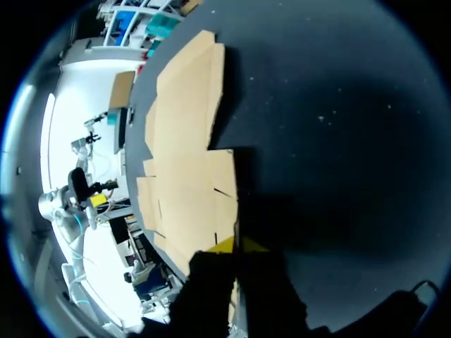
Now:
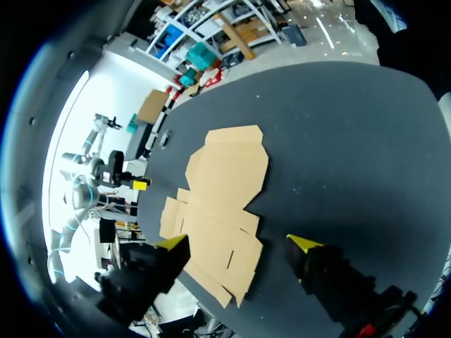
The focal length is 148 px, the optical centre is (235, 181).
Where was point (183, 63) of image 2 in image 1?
[146, 39]
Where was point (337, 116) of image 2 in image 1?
out of view
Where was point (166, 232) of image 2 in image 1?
[149, 221]
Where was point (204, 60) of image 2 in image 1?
[166, 28]
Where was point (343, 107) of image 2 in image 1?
out of view
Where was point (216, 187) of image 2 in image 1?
[175, 144]
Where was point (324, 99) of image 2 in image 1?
out of view
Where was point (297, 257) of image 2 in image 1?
on the gripper
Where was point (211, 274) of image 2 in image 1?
hidden
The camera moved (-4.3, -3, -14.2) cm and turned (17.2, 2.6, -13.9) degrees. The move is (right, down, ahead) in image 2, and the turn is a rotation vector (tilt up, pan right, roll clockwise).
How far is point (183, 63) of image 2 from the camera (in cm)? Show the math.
In image 1: (146, 39)
Lens distortion: too large to triangulate
Depth ≈ 239.3 cm
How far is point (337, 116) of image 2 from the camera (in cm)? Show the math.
In image 1: out of view, so can't triangulate
Depth ≈ 20.5 cm
